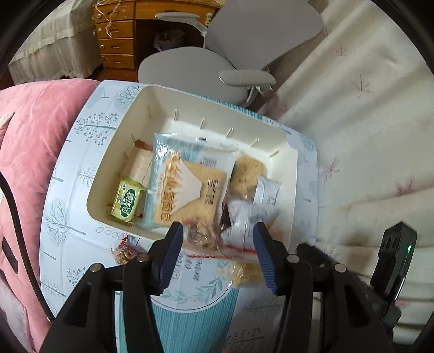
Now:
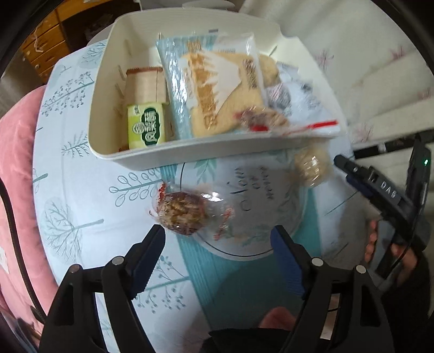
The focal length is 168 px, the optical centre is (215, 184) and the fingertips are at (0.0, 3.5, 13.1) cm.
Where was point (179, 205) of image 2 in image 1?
[128, 255]
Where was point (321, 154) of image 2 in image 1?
[254, 268]
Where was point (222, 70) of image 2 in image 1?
[187, 184]
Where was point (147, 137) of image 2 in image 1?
[123, 209]
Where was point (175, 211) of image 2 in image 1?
[124, 257]
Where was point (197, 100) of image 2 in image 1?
[161, 200]
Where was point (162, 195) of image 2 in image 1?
[123, 242]
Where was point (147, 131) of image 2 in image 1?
[125, 205]
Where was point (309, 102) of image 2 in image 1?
[249, 232]
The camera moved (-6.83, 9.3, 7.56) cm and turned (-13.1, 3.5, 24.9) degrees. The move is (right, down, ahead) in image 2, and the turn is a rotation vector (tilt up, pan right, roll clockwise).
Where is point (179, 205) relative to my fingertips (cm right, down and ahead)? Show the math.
In image 1: (128, 255)
Lens distortion: too large to triangulate
Depth ≈ 16.8 cm
Right of the camera = (x - centre x) · depth / focal length = (179 - 215) · 16.8 / 168 = -3.6 cm
Down from the camera = (y - centre y) · depth / focal length = (205 - 184) · 16.8 / 168 = 2.1 cm
From the fingertips = (right, down, depth) - fingertips = (-3.6, 2.1, 16.8) - (0.0, 3.5, 13.1) = (-3.6, -1.4, 3.7) cm
Would the fingertips close on that exact spot? no
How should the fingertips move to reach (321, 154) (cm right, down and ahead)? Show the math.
In image 1: (254, 268)
Lens distortion: too large to triangulate
Depth ≈ 22.1 cm
Right of the camera ≈ 16.6 cm
Down from the camera ≈ -4.6 cm
From the fingertips = (right, down, depth) - fingertips = (16.6, -4.6, 22.1) - (0.0, 3.5, 13.1) = (16.6, -8.1, 9.0) cm
Would the fingertips close on that exact spot? no
